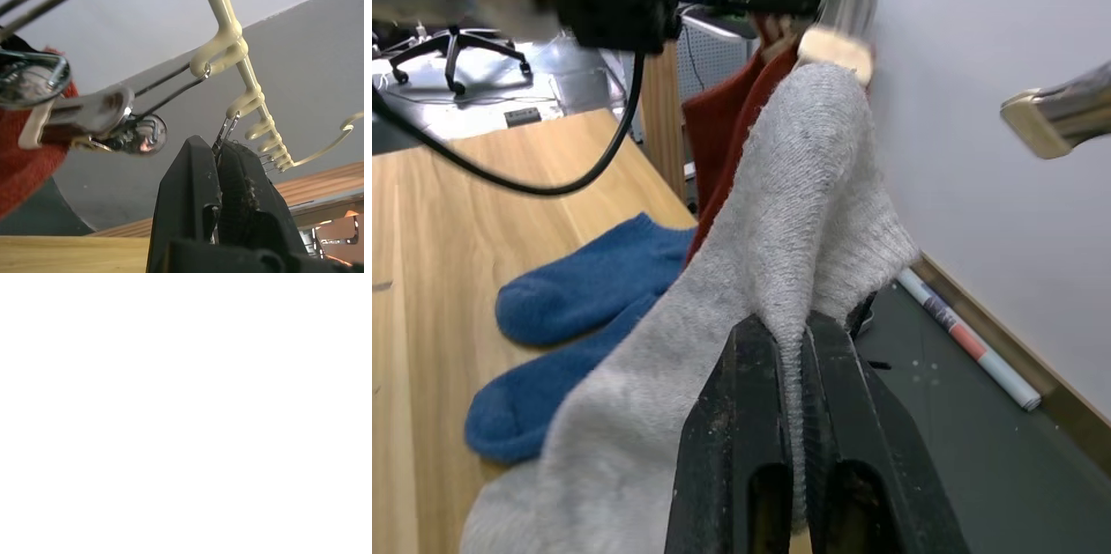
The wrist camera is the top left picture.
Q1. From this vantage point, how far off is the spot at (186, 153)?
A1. About 81 millimetres.

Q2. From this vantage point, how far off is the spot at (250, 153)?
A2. About 84 millimetres.

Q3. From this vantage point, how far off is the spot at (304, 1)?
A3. About 699 millimetres.

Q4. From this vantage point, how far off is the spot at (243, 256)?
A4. About 49 millimetres.

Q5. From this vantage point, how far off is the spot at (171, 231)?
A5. About 62 millimetres.

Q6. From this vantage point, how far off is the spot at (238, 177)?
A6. About 73 millimetres.

